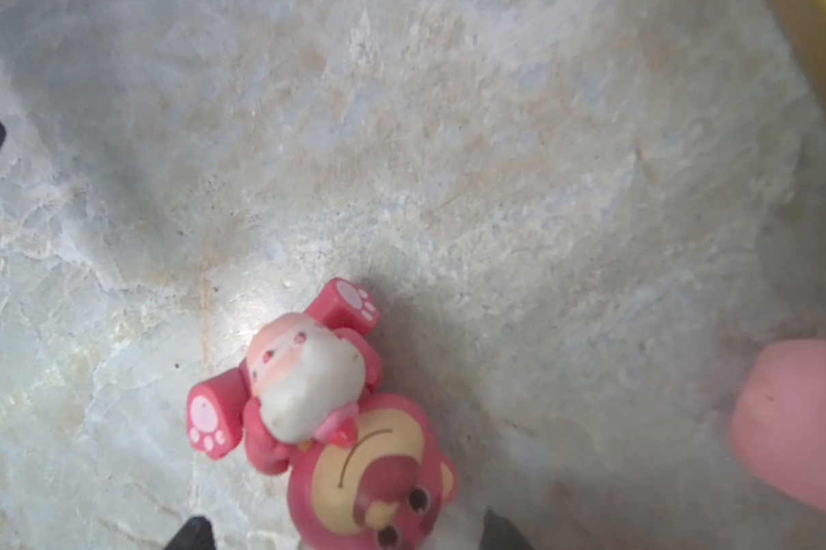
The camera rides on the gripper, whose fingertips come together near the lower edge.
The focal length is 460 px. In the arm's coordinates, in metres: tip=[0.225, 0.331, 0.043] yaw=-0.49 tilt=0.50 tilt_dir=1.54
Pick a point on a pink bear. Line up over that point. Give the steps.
Pink bear: at (333, 433)
Where the gripper would land: (343, 542)
Gap right in the picture ≈ 0.000 m
Gap up in the picture ≈ 0.024 m
Picture right, in the arm's axes = (cos(yaw), sin(yaw)) = (cos(-0.49), sin(-0.49)) = (0.882, -0.471)
Picture up, in the arm's axes = (-sin(yaw), cos(yaw)) = (0.471, 0.882)
Move = gap right × picture right + gap up × picture up = 0.000 × (0.882, -0.471) + 0.024 × (0.471, 0.882) = (0.011, 0.021) m
New position = tip + move = (0.225, 0.331) + (0.011, 0.021) = (0.236, 0.352) m
Distance to move = √(0.011² + 0.021²) = 0.024 m
Already lined up (within 0.02 m)? 0.024 ≥ 0.02, so no
